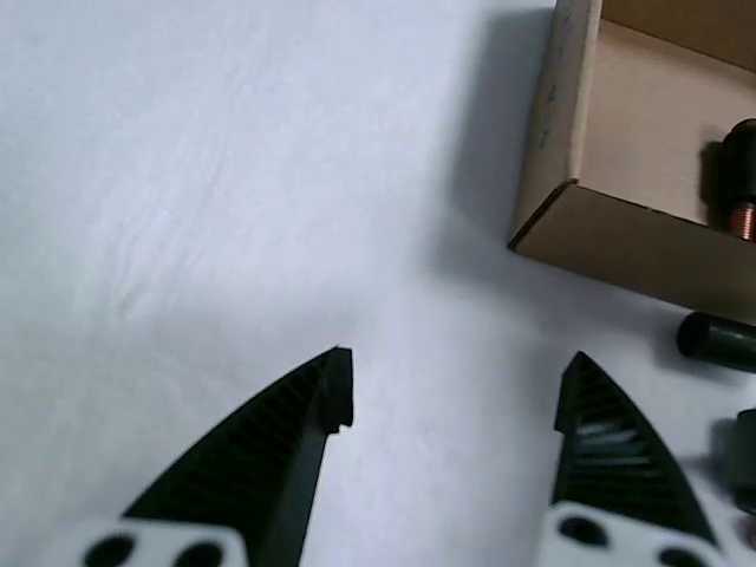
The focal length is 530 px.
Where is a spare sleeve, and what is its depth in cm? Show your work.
Pixel: (714, 340)
Opposite edges: (713, 363), (724, 319)
Size in the image = √((724 − 713)² + (363 − 319)²) = 45 px
True size ≈ 1.7 cm
Distance from the camera = focal length × true size / size in the image = 530 × 1.7 / 45 = 20.0 cm
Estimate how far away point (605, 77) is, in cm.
28.0
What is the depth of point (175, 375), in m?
0.181
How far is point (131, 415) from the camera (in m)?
0.173
